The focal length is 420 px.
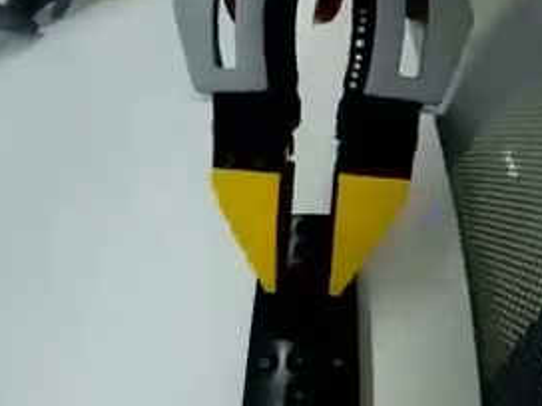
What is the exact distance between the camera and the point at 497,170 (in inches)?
7.78

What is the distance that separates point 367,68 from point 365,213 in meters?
0.045

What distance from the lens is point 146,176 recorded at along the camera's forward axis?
8.80 inches

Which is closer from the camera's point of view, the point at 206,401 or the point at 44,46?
the point at 206,401

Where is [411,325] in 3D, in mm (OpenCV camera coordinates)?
(54, 47, 151)

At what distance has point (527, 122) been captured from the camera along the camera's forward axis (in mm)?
186

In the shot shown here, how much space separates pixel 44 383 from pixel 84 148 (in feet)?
0.509

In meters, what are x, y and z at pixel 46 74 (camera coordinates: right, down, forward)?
(-0.214, -0.127, 0.349)

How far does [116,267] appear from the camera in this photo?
7.07 inches

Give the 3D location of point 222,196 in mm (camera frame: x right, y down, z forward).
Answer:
(-15, -2, 133)

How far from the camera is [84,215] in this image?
0.672ft

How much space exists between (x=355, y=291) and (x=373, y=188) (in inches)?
1.87

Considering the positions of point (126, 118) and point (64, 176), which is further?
point (126, 118)

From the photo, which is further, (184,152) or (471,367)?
(184,152)

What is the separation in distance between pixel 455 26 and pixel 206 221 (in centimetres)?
13.7

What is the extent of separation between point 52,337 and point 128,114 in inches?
6.52

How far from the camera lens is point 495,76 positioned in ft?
0.707

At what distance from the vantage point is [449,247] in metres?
0.177

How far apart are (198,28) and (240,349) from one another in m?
0.111

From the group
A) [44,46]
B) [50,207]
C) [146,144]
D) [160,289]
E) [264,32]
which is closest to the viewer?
[264,32]

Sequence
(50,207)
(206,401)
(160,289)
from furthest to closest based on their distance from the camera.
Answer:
(50,207)
(160,289)
(206,401)

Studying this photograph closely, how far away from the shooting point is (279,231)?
138 millimetres

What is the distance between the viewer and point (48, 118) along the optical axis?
28.5cm
